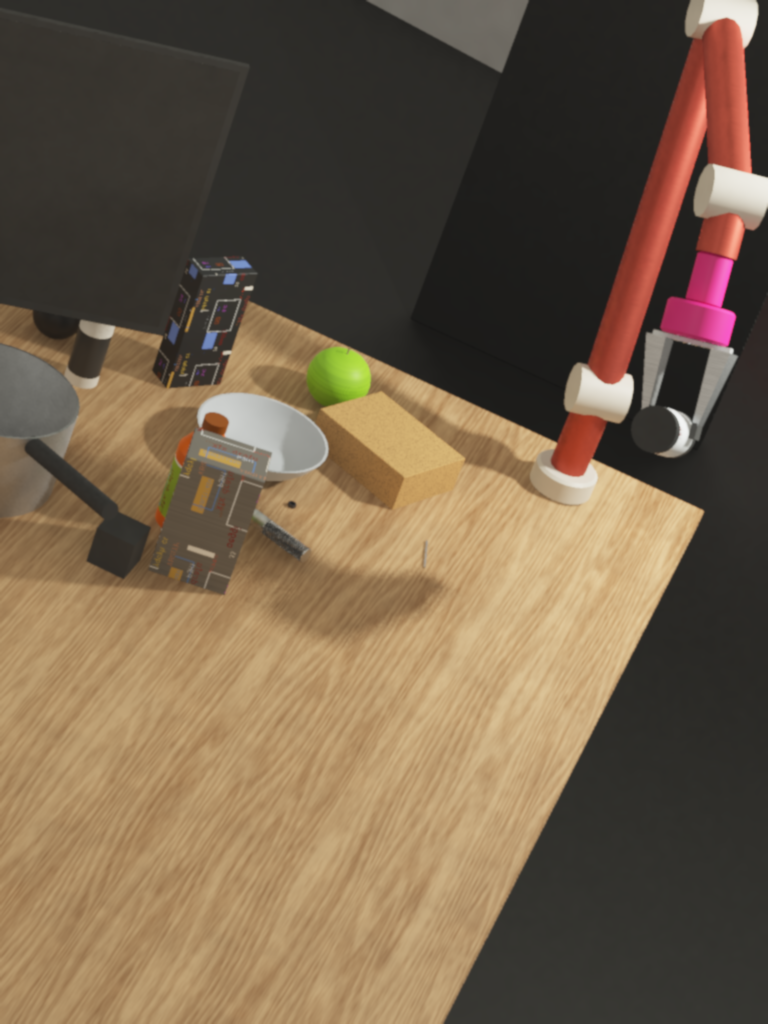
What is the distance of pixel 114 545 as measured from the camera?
136.55 inches

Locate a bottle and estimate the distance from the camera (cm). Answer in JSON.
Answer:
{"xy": [88, 354], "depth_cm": 376.2}

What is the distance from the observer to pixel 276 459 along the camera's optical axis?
12.427 ft

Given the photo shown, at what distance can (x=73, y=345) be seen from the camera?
377.6 centimetres

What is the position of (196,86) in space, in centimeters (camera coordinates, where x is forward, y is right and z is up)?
(352.4, -21.7, 49.2)

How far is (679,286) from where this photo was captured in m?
5.44

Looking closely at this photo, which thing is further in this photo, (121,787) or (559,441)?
(559,441)

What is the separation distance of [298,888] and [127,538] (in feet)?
1.73

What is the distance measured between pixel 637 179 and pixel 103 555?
214.2 cm

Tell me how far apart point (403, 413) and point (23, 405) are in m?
0.52

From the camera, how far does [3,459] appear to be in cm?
345.4

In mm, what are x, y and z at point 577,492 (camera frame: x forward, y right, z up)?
(3911, 249, 25)

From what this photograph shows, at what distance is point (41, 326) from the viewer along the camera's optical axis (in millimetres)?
3833

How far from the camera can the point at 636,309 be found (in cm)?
381.5

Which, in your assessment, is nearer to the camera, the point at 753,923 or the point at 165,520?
the point at 165,520

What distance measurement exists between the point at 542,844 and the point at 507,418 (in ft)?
3.88

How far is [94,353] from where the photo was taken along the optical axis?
3762mm

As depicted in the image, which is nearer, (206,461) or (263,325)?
(206,461)
